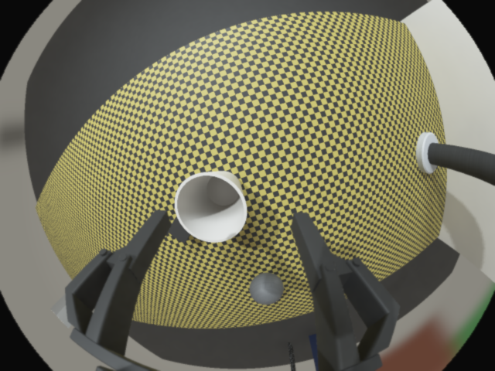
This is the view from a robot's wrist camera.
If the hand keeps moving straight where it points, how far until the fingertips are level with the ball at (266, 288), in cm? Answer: 5.7
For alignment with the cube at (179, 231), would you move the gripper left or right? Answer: left
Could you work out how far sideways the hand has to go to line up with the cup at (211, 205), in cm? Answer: left 4.0
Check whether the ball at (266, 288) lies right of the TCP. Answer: Yes.
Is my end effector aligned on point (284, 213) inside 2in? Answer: No.
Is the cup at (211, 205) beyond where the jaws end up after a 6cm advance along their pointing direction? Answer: Yes.
